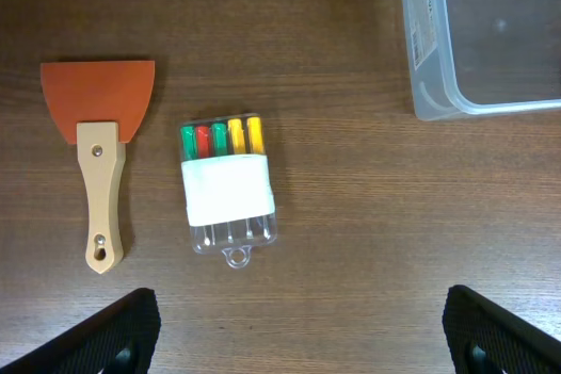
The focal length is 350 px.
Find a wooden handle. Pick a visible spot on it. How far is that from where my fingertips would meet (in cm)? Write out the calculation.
Where the fingertips would meet: pixel (300, 305), depth: about 9.5 cm
Wooden handle: pixel (100, 148), depth: about 29.4 cm
Ahead = object depth - fingertip depth = 29.4 - 9.5 = 19.9 cm
Right of the fingertips: about -17.2 cm
Down from the fingertips: about -6.3 cm
Total distance = sqrt(ahead^2 + right^2 + down^2) = sqrt(19.9^2 + (-17.2)^2 + (-6.3)^2) = 27.0 cm
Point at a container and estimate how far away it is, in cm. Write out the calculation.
Position in the image: (225, 173)
Edges: (219, 117), (238, 267)
Span in the image = sqrt((238 - 219)^2 + (267 - 117)^2) = 151 px
Actual span: about 13.2 cm
Depth = focal length * actual span / span in the image = 350 * 13.2 / 151 = 30.6 cm
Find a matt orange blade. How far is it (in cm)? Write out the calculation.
Position in the image: (97, 91)
Edges: (47, 103), (148, 101)
Span in the image = sqrt((148 - 47)^2 + (103 - 101)^2) = 101 px
Actual span: about 8.7 cm
Depth = focal length * actual span / span in the image = 350 * 8.7 / 101 = 30.1 cm
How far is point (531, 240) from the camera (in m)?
0.312
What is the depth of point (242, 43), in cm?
30.9
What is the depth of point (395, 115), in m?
0.310
